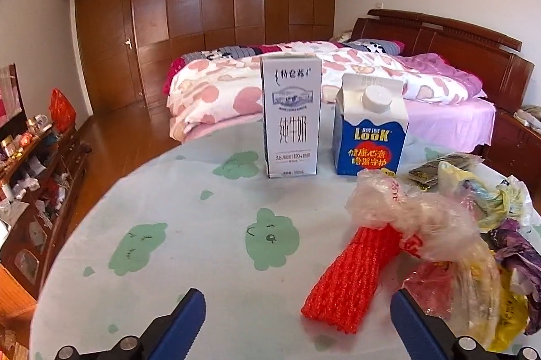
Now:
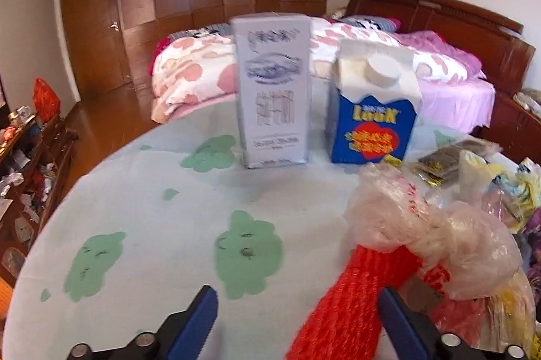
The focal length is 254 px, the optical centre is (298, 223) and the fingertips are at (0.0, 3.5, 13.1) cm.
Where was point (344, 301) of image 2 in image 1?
[346, 263]
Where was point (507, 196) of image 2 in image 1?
[479, 196]
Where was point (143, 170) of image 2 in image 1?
[181, 175]
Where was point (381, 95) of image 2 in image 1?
[375, 119]
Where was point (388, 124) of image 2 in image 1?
[382, 142]
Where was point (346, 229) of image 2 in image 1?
[348, 222]
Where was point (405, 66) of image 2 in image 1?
[396, 94]
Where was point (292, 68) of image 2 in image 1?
[306, 98]
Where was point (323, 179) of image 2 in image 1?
[329, 186]
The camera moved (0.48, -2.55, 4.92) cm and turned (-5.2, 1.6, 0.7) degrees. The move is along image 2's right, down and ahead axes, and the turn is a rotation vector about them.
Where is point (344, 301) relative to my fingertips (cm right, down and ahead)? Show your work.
Match in image 1: (346, 263)
Lens distortion: small
Corrected for the turn = (346, 263) rotated by (5.2, -1.6, -0.7) degrees = (339, 239)
Shift in y = 239 - 301 = -62 px
Pixels from centre = 239 - 223 = 16 px
Depth = (focal length × move down - pixels from centre × move ahead) / shift = (254 × (-2.55) - 16 × 4.92) / (-62) = (-647.7 - 78.72) / (-62) = -726.42 / (-62) = 11.7 cm
Right of the camera = (x - centre x) × depth / focal length = (344 - 298) × 11.7 / 254 = 2.1 cm
Down from the camera = (y - centre y) × depth / focal length = (301 - 223) × 11.7 / 254 = 3.6 cm
From the fingertips = (right, down, depth) - fingertips = (2.1, 3.6, 11.7) - (0.0, 3.5, 13.1) = (2.1, 0.1, -1.4) cm
If I closed now, would that point be between the fingertips? maybe
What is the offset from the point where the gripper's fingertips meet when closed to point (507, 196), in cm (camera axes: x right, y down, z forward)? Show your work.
Match in image 1: (479, 196)
Lens distortion: too large to triangulate
Depth ≈ 15.7 cm
Right of the camera ≈ 17.4 cm
Down from the camera ≈ -2.3 cm
From the fingertips = (right, down, depth) - fingertips = (17.4, -2.3, 15.7) - (0.0, 3.5, 13.1) = (17.4, -5.8, 2.6) cm
If I closed now, would that point be between the fingertips? no
